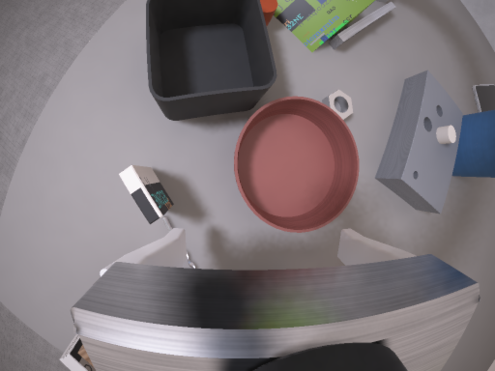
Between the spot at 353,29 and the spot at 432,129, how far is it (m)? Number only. 0.135
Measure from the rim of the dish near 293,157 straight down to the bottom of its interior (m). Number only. 0.030
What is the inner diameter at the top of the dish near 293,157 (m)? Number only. 0.102
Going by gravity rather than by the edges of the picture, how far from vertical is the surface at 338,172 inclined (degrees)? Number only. 13
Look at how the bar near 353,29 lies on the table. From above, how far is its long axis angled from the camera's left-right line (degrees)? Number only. 42
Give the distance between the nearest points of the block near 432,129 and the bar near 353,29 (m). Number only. 0.080
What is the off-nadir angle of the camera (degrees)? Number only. 11
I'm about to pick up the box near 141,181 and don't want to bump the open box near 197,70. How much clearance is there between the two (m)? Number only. 0.043
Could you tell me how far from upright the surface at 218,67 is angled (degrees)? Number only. 90
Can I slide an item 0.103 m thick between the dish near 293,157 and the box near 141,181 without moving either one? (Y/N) N.
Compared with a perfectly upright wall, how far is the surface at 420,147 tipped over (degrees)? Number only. 90
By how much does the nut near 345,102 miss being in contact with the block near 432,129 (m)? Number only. 0.061
